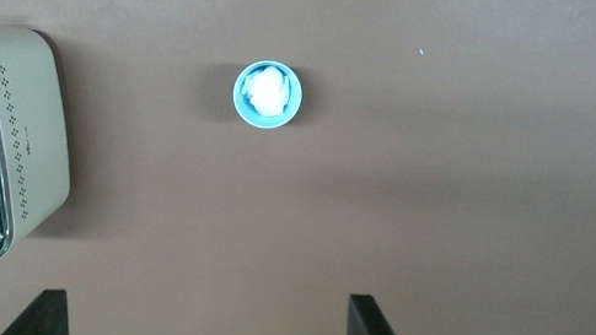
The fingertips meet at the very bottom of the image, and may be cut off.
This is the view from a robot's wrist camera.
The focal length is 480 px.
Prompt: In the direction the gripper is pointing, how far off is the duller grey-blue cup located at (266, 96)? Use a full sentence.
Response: The duller grey-blue cup located at (266, 96) lies ahead of the gripper tips, along the gripper axis, by 43.8 centimeters.

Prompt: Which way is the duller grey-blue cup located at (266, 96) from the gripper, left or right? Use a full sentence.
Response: Relative to my fingers, the duller grey-blue cup located at (266, 96) is on my right.

